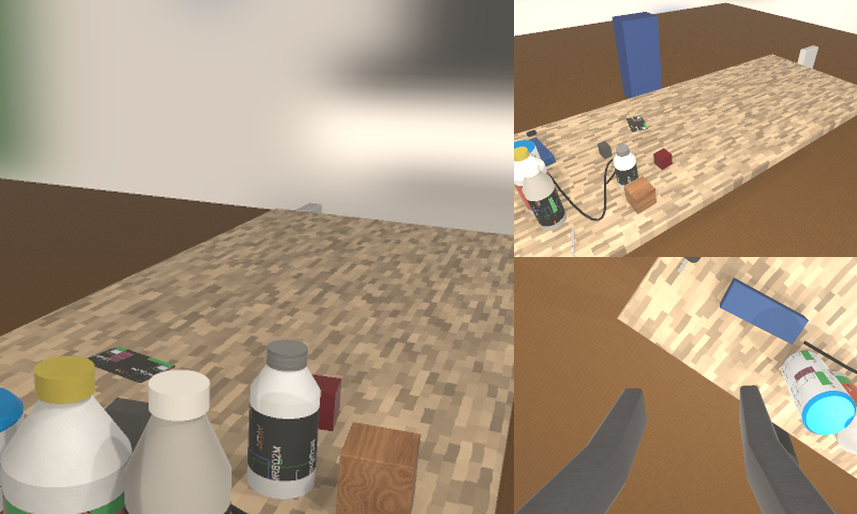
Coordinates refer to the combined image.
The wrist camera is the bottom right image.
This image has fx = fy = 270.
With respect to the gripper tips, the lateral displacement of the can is 12.7 centimeters right.
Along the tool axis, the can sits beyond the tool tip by 17.9 centimeters.
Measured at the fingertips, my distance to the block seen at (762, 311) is 28.4 centimeters.
